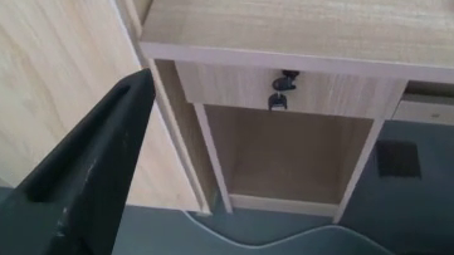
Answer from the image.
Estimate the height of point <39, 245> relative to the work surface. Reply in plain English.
Its height is 27.9 centimeters.

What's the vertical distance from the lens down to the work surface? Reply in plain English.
The camera is at 35.4 centimeters.

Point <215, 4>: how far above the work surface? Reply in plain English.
It's 0.0 centimeters up.

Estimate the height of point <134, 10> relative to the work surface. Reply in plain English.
It's 1.8 centimeters up.

